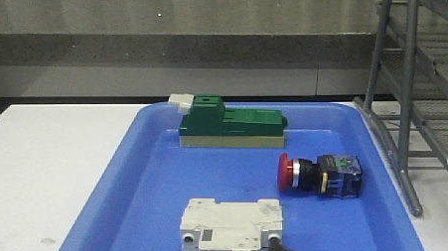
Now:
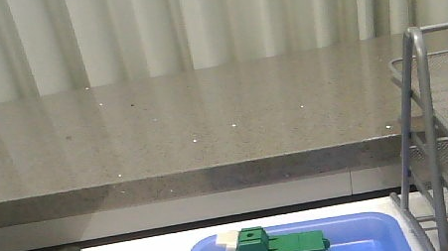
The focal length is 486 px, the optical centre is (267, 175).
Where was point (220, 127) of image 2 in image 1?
[188, 9]
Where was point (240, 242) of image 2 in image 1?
[195, 104]
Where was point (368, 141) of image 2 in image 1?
[341, 35]
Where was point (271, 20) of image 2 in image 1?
out of view
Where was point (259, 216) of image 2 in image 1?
hidden
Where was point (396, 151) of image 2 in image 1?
[368, 52]
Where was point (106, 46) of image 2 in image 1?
out of view
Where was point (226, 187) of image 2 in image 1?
[187, 61]
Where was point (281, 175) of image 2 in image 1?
[247, 58]
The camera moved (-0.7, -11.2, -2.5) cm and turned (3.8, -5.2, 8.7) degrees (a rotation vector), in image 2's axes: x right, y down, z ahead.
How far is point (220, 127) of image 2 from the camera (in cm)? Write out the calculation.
Same point in image 1: (188, 9)
Lens distortion: small
Without the rotation = (188, 9) rotated by (-3.8, 5.2, -8.7) degrees = (213, 56)
Shift in y = 56 - 127 = -71 px
Pixels from centre = 56 - 175 = -119 px
Depth = (focal length × move down - pixels from centre × move ahead) / shift = (486 × (-11.2) - (-119) × (-2.5)) / (-71) = (-5443.2 - 297.5) / (-71) = -5740.7 / (-71) = 80.9 cm
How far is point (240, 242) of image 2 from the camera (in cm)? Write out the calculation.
Same point in image 1: (195, 104)
Lens distortion: small
Without the rotation = (195, 104) rotated by (-3.8, 5.2, -8.7) degrees = (232, 145)
Shift in y = 145 - 242 = -97 px
Pixels from centre = 145 - 175 = -30 px
Depth = (focal length × move down - pixels from centre × move ahead) / shift = (486 × (-11.2) - (-30) × (-2.5)) / (-97) = (-5443.2 - 75) / (-97) = -5518.2 / (-97) = 56.9 cm
